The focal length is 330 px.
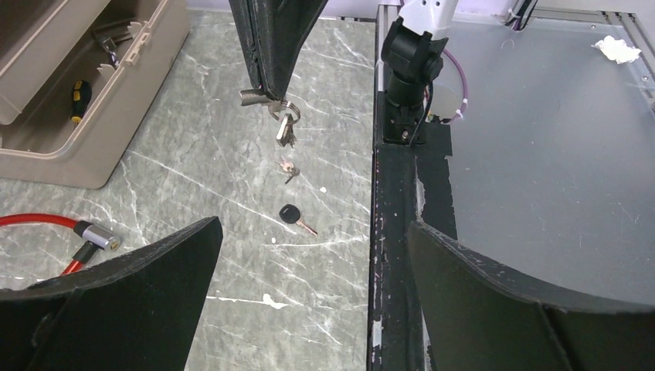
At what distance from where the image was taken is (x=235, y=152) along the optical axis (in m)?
0.54

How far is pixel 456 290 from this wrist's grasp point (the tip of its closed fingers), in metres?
0.07

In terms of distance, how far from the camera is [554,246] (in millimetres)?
467

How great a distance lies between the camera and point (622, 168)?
0.54m

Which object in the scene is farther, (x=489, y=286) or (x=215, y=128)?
(x=215, y=128)

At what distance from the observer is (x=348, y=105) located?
59.5 cm

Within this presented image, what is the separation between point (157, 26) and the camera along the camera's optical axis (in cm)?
55.4

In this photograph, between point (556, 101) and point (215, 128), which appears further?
point (556, 101)

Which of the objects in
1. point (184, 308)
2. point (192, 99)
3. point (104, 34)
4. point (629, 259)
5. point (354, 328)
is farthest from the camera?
point (104, 34)

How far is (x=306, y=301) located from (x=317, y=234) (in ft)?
0.30

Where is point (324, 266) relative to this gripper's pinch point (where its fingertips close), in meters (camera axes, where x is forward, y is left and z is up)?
(0.298, -0.003, -0.088)

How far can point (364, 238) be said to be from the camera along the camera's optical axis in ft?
1.54

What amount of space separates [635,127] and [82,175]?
0.90 metres

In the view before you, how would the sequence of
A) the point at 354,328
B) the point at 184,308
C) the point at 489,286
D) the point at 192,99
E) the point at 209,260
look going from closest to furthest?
1. the point at 489,286
2. the point at 184,308
3. the point at 209,260
4. the point at 354,328
5. the point at 192,99

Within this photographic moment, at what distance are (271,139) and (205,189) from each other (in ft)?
0.44

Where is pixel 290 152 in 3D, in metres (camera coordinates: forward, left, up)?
(0.540, 0.058, 0.056)

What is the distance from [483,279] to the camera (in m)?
0.08

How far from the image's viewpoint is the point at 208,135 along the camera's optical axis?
0.55m

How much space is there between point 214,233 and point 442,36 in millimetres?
440

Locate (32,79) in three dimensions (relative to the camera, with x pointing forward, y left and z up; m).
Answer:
(0.411, 0.366, 0.134)

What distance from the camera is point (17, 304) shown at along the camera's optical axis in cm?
5.3

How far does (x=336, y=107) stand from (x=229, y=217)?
0.27 meters

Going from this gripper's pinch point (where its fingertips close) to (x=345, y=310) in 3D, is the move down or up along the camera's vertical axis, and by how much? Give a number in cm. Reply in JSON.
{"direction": "down", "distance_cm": 13.7}

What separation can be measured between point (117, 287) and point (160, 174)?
1.595 feet

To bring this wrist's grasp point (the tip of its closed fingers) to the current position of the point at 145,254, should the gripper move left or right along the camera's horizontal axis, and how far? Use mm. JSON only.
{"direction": "left", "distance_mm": 47}

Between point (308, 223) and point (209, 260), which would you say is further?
point (308, 223)

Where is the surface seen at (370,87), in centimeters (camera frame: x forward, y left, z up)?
(61.8, -8.1, 18.5)
